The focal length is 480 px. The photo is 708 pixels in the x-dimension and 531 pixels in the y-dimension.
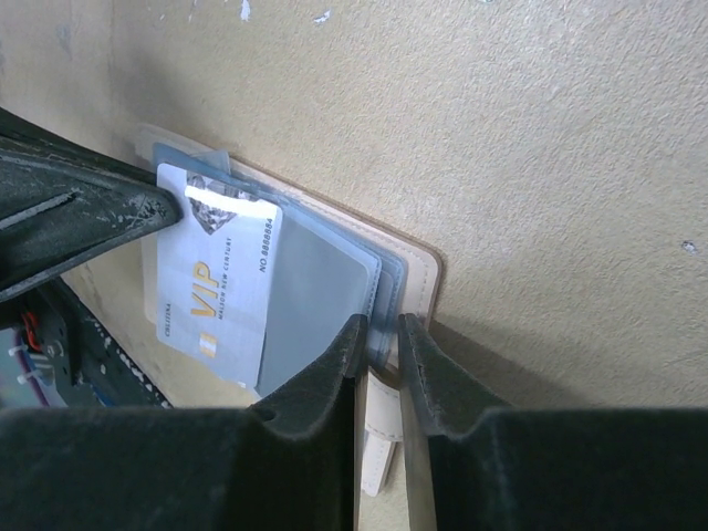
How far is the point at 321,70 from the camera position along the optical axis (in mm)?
150

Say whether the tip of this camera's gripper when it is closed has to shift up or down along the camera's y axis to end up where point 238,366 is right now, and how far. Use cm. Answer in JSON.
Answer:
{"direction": "down", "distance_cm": 2.6}

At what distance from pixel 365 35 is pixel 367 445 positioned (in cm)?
13.7

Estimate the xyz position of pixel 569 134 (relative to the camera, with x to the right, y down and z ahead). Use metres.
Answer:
(0.049, -0.030, 0.106)

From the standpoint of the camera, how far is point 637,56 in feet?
0.31

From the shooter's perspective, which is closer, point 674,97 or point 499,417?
point 499,417

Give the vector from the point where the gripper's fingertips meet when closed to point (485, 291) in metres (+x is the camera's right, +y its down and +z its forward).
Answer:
(0.027, -0.011, -0.018)

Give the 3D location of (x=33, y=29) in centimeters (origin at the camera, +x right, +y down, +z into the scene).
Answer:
(-17.9, -13.2, 28.1)

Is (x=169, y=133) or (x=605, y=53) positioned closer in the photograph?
(x=605, y=53)

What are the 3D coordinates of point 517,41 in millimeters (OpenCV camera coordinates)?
(38, -51, 108)

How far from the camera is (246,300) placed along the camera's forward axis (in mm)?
192

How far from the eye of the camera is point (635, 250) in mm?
102

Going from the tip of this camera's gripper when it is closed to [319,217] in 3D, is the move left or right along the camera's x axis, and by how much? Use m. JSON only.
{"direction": "left", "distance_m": 0.020}

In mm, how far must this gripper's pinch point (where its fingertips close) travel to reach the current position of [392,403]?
31

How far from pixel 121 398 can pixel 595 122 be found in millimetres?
349

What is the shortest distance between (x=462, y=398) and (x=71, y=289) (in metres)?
0.36

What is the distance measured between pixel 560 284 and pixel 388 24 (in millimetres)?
82

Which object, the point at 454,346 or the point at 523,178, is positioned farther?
the point at 454,346

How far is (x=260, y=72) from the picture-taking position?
0.17 meters

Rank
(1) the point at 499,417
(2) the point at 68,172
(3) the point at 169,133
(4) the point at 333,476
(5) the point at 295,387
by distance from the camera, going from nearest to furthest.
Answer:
(1) the point at 499,417, (4) the point at 333,476, (5) the point at 295,387, (2) the point at 68,172, (3) the point at 169,133

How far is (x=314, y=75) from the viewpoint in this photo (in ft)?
0.50

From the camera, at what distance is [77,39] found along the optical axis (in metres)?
0.25

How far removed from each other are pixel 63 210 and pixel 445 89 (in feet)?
0.47

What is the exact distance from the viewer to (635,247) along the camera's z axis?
0.336ft

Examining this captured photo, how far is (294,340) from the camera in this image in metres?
0.18

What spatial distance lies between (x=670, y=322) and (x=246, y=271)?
0.14 metres

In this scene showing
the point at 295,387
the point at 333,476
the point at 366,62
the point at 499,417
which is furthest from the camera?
the point at 366,62
